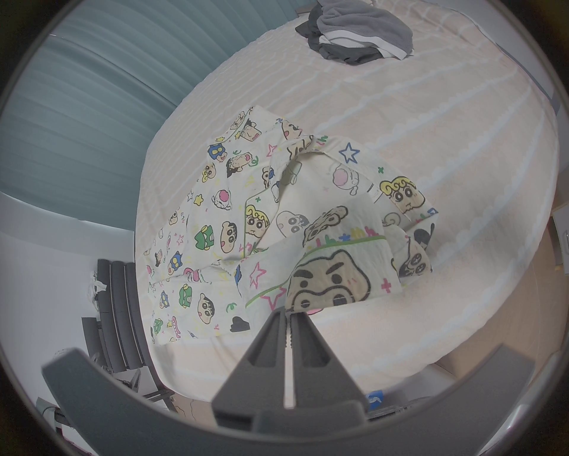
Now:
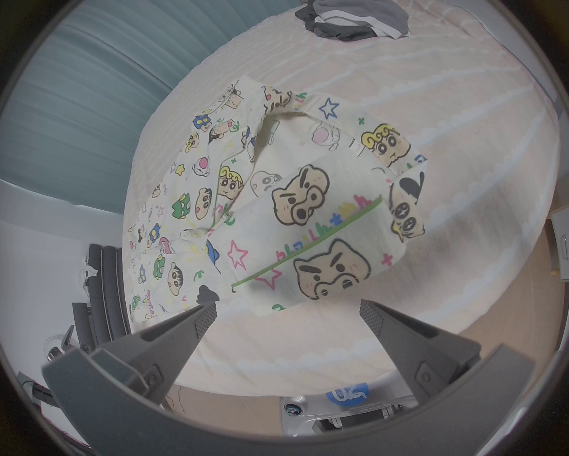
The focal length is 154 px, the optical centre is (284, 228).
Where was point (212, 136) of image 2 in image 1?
[230, 169]
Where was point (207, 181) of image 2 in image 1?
[230, 215]
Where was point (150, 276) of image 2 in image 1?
[175, 303]
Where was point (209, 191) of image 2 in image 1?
[233, 225]
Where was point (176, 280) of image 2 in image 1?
[207, 310]
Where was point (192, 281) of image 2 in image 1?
[224, 312]
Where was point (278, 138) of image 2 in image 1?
[300, 179]
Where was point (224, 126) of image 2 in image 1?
[241, 159]
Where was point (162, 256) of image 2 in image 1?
[187, 286]
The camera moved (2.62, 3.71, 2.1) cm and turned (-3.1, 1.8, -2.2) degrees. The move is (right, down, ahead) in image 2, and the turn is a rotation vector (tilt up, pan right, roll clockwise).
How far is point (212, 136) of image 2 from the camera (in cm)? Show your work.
Match in image 1: (230, 169)
Lens distortion: too large to triangulate
Estimated depth ≈ 23.3 cm
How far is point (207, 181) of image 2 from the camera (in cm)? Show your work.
Match in image 1: (230, 215)
Lens distortion: too large to triangulate
Estimated depth ≈ 22.9 cm
